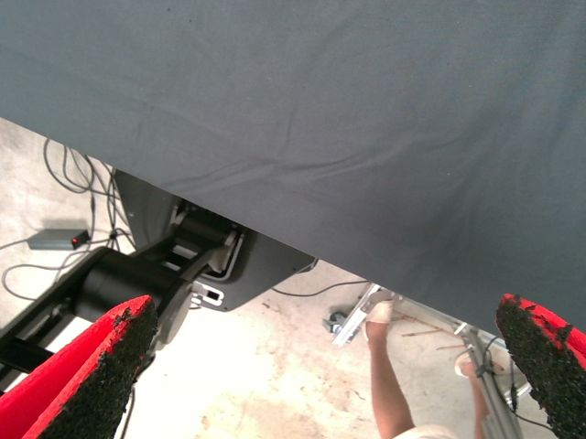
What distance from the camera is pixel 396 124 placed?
263 mm

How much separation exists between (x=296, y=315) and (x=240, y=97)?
3.875ft

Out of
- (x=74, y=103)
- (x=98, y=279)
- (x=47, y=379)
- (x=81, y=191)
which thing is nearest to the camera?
(x=47, y=379)

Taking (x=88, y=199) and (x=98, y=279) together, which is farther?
(x=88, y=199)

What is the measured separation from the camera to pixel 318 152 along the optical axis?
0.281 m

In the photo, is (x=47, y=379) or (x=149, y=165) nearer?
(x=47, y=379)

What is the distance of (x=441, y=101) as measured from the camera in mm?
249

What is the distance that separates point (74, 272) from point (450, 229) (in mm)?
504

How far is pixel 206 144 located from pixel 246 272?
2.232 feet

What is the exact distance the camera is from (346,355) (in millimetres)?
1385

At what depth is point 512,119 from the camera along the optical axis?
0.248 meters

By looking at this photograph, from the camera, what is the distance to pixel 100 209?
121.8 cm

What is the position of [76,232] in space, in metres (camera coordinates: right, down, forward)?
(-0.789, 0.065, 1.238)

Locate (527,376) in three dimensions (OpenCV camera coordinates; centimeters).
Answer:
(5.6, 4.0, 8.5)

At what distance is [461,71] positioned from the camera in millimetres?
239

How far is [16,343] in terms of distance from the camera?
0.353 m

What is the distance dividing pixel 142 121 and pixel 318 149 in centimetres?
14.6

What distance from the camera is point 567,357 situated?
7.2 cm

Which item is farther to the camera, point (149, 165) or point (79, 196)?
point (79, 196)

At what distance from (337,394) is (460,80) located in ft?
4.770

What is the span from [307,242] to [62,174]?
3.943 feet

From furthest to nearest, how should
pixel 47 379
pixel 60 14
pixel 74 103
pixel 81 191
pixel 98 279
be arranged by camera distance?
pixel 81 191, pixel 98 279, pixel 74 103, pixel 60 14, pixel 47 379

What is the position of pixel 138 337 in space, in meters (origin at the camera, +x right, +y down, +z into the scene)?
(-0.039, 0.030, 0.085)
